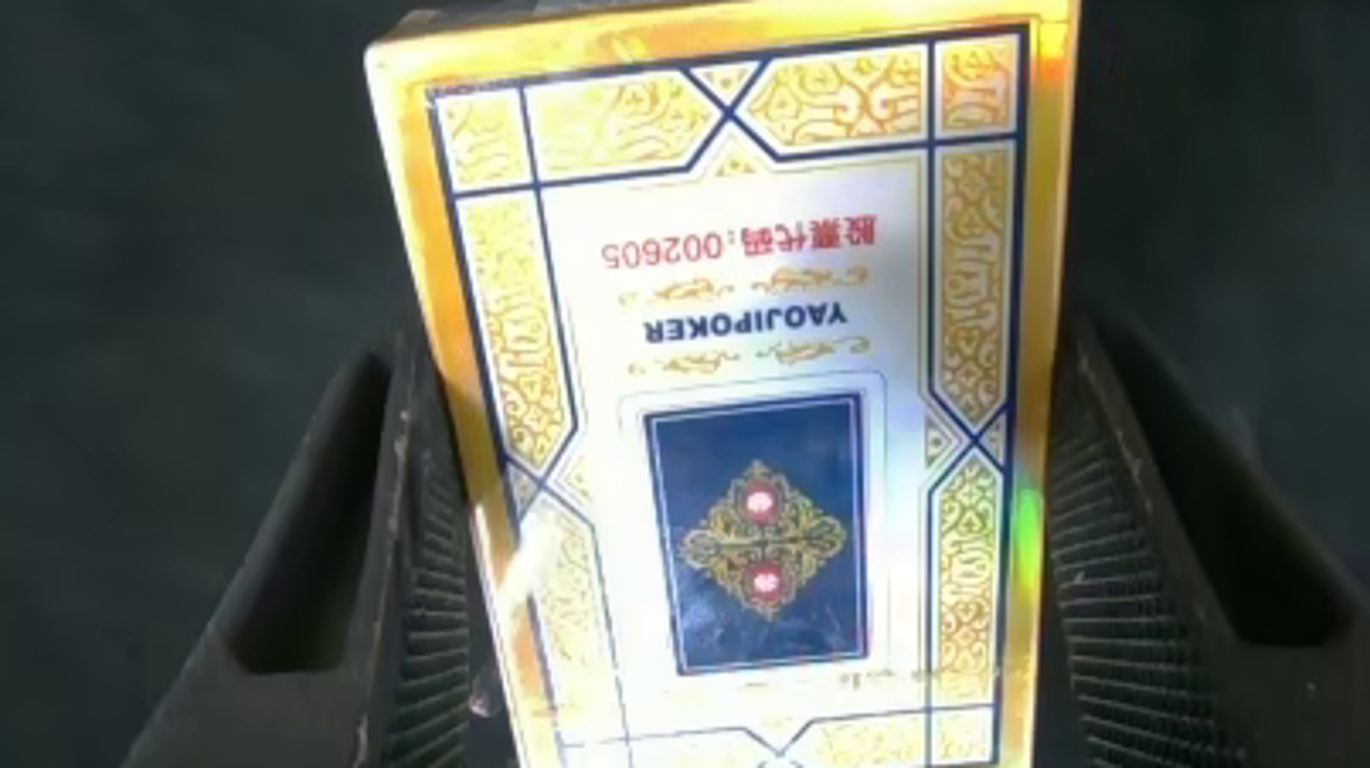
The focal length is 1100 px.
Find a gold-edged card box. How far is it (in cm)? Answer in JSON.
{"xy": [725, 171], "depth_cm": 10.1}
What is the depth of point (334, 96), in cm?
14.1
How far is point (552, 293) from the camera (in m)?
0.107
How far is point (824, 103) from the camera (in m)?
0.099
